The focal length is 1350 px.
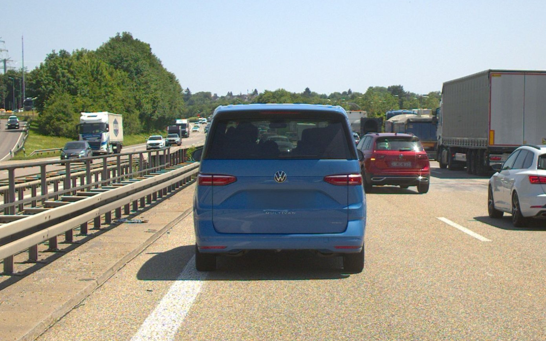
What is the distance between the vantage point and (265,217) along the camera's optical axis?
13998 mm

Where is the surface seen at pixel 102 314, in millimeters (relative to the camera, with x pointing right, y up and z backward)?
(-1469, -1230, -11631)

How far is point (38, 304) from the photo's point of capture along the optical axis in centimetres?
1173

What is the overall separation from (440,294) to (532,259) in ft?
13.4

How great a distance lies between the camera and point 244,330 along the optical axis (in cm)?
1069

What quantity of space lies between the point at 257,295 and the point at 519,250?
6272mm

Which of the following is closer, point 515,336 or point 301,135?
point 515,336

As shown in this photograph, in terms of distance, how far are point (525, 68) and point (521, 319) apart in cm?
3795

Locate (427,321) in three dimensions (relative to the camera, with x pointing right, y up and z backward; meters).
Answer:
(1.29, -1.25, -11.23)

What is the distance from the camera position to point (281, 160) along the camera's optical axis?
14.1 meters

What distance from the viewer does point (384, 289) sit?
13615mm

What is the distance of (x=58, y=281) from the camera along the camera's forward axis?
44.3ft

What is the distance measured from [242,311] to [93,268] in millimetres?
3469

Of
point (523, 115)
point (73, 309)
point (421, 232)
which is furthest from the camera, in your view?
point (523, 115)

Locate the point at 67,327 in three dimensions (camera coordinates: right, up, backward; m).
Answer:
(-1.65, -1.25, -10.85)

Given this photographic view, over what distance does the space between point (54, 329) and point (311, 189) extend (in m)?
4.17

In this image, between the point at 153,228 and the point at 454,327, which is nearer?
the point at 454,327

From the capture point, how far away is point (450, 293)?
43.5ft

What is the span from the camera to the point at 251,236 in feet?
46.0

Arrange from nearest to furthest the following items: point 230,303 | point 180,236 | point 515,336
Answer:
point 515,336, point 230,303, point 180,236

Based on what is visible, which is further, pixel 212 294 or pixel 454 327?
pixel 212 294

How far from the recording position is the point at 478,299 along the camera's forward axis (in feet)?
42.1

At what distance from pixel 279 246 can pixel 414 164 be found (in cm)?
2208
